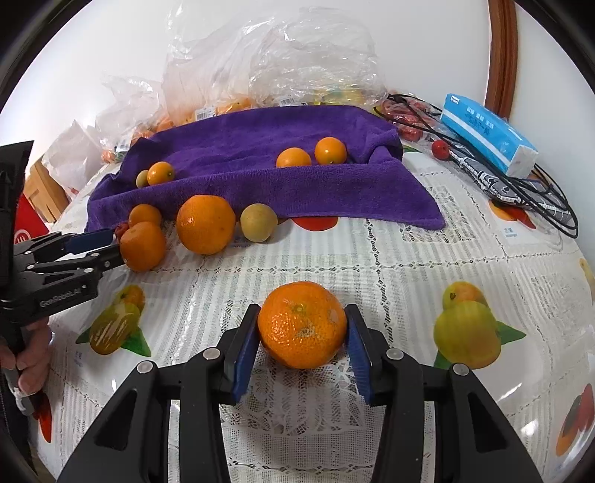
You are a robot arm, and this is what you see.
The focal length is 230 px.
Question: Report the depth value at the point at column 123, row 164. (in millimeters) Roughly is fine.
Answer: 231 millimetres

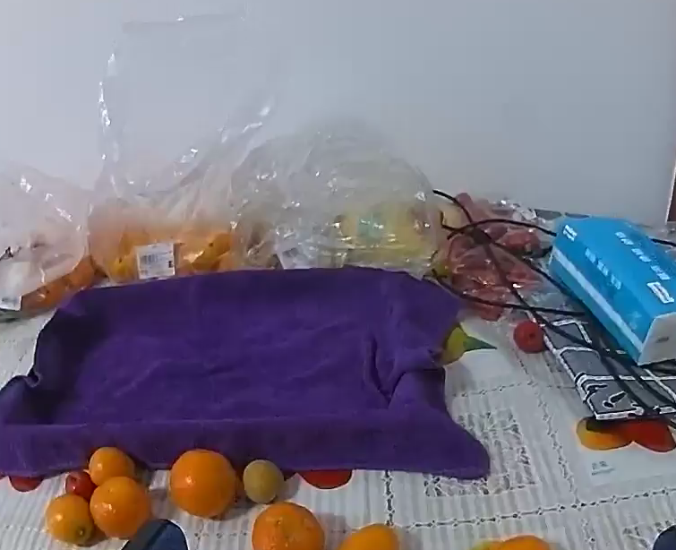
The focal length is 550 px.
Question: Report the depth value at the point at column 217, row 547. (in millimeters) Roughly is fine.
Answer: 307 millimetres

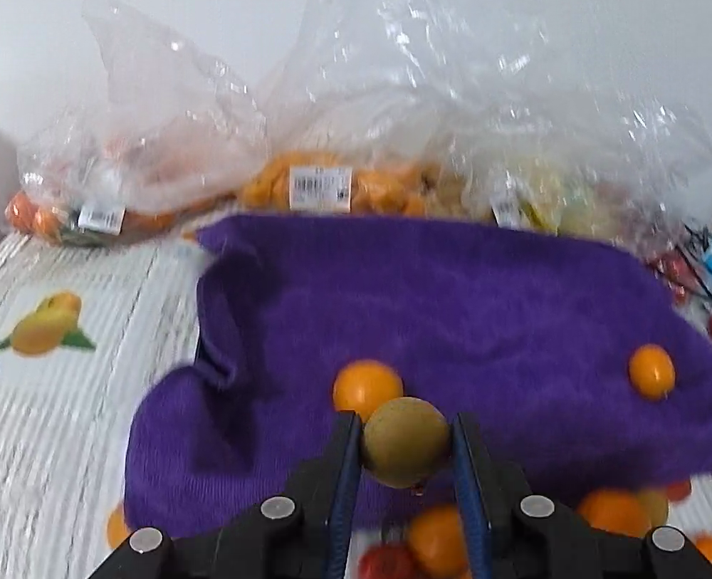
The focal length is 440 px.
Question: Report the depth value at the point at column 689, row 52. (in millimeters) Roughly is fine.
Answer: 385 millimetres

